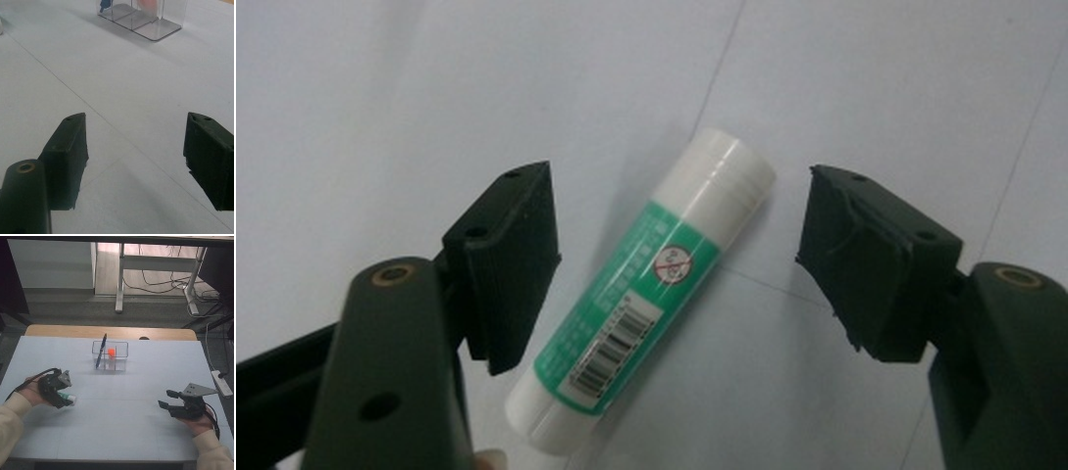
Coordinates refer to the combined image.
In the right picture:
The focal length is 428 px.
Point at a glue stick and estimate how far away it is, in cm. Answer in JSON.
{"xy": [645, 299], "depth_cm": 10.9}
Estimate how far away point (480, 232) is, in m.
0.081
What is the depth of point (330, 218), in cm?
14.4
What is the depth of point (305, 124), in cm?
14.6
